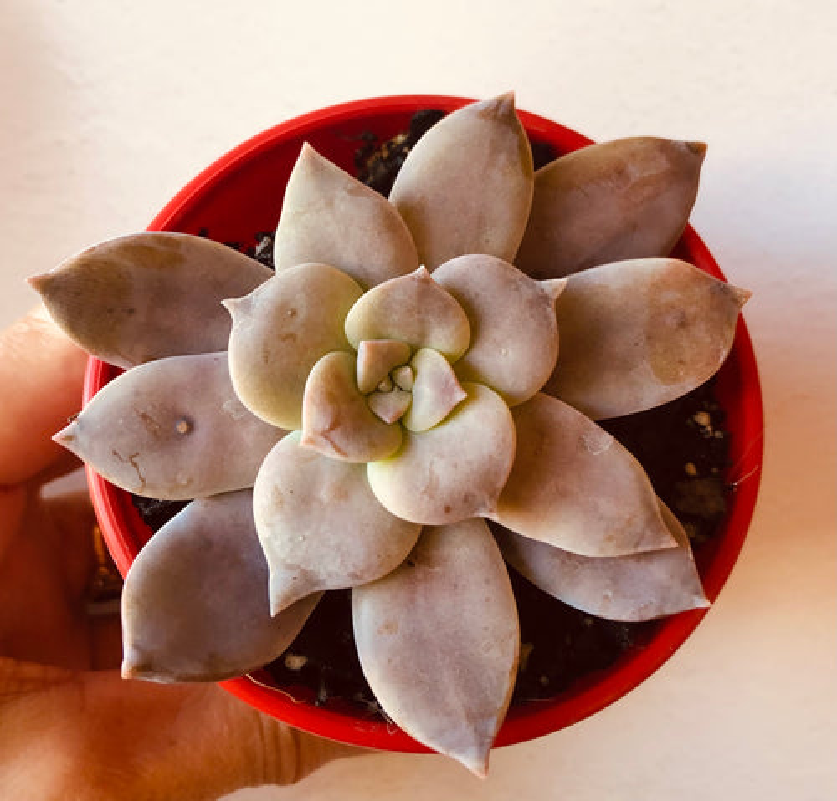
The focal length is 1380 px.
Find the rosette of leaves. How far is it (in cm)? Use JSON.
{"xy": [404, 412], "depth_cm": 17.9}
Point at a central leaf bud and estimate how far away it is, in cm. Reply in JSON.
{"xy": [407, 383], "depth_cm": 18.0}
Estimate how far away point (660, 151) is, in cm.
20.9
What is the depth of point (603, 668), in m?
0.218
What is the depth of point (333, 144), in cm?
23.9
